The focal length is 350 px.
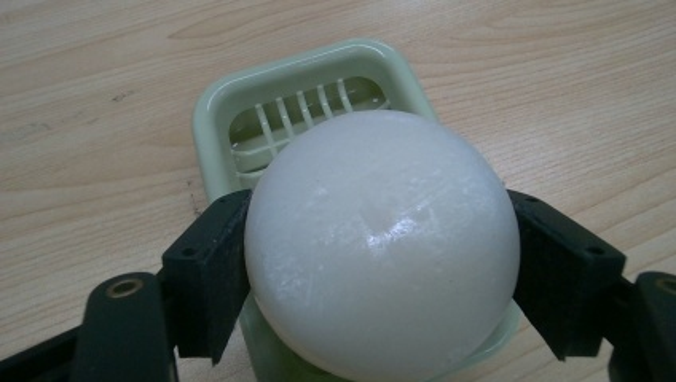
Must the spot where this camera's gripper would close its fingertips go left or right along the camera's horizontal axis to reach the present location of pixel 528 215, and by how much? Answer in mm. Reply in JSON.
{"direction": "right", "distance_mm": 35}

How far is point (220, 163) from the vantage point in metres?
0.121

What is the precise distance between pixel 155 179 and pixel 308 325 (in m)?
0.117

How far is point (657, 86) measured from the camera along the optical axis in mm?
167

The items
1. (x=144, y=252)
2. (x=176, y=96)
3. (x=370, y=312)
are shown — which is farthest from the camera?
(x=176, y=96)

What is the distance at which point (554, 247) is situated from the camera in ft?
0.237

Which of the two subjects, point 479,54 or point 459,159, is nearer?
point 459,159

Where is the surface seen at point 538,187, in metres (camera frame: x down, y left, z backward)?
(-0.002, -0.088, -0.151)

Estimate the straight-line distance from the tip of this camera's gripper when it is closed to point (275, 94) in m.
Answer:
0.062

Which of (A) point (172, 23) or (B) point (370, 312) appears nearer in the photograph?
(B) point (370, 312)

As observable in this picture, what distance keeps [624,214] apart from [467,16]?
0.120 meters

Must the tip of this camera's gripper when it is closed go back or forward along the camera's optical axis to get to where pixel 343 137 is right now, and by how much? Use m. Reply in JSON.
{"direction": "back", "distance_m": 0.035}

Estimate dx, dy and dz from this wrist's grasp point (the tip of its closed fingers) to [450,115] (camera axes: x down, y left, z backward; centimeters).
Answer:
(-4.3, -4.3, -4.8)

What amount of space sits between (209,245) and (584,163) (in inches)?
6.41

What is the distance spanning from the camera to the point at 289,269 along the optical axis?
0.069 metres

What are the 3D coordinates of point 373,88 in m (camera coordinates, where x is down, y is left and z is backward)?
(-0.043, -0.015, -0.145)

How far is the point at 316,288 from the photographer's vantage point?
0.067 meters

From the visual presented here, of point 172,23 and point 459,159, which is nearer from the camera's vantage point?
point 459,159

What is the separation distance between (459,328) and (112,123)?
0.169 metres

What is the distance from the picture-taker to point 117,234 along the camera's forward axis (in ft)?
0.472

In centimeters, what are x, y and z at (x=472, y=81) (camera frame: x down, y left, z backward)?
(-5.3, -6.5, -16.7)

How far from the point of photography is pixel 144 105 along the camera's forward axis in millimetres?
163

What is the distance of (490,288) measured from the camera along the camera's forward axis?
0.070 meters

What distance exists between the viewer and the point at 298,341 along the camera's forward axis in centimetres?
6.8

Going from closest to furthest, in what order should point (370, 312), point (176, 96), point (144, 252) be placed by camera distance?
1. point (370, 312)
2. point (144, 252)
3. point (176, 96)

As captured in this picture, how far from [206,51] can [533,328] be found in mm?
191
